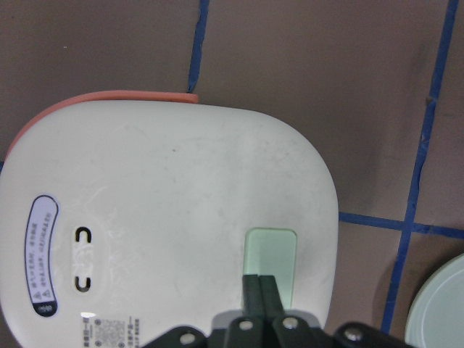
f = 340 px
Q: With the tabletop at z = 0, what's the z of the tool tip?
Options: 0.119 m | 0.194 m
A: 0.194 m
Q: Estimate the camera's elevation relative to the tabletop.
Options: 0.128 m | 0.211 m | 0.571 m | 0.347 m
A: 0.347 m
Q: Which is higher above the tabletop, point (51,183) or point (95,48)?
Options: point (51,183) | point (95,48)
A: point (51,183)
